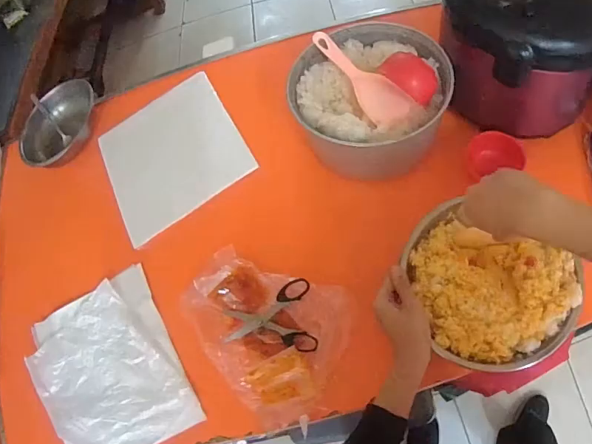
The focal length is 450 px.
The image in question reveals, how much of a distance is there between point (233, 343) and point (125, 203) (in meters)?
0.34

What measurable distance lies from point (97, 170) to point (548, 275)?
0.80 meters

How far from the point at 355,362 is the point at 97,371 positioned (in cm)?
41.4

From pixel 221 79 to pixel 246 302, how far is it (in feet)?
1.43

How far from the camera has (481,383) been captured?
3.249ft

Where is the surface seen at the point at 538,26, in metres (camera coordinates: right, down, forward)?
(0.311, -0.264, 0.499)

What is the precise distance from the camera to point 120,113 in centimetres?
87.5

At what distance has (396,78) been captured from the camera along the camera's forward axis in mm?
568

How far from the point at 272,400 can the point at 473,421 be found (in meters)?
0.98

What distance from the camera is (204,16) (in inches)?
90.68

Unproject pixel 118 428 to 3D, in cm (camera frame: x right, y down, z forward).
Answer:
(-28.5, 30.4, 59.5)

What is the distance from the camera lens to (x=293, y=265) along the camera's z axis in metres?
0.65

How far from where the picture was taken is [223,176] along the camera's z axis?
0.75 metres

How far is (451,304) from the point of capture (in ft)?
1.70

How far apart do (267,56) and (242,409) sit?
2.022ft

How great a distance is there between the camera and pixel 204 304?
646 millimetres

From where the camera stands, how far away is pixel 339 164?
2.307 feet

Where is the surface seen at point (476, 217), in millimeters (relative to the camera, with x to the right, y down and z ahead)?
(169, -3, 403)
